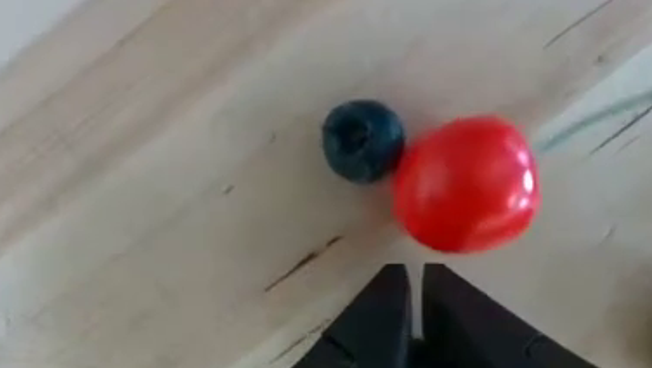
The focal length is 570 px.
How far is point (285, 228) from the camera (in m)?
0.11
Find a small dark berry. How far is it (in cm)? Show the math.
Location: (363, 138)
Edge pixels: (363, 99), (363, 183)
Apparent size = 183 − 99 = 84 px
True size ≈ 1.5 cm
Distance from the camera = focal length × true size / apparent size = 570 × 1.5 / 84 = 10.2 cm
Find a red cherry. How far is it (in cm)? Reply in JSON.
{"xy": [467, 186], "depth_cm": 9.4}
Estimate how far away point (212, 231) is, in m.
0.11
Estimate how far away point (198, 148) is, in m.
0.11
